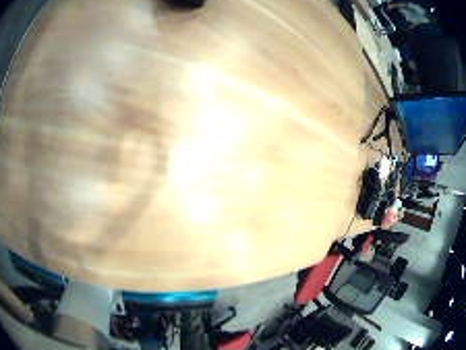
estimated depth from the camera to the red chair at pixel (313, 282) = 35 inches
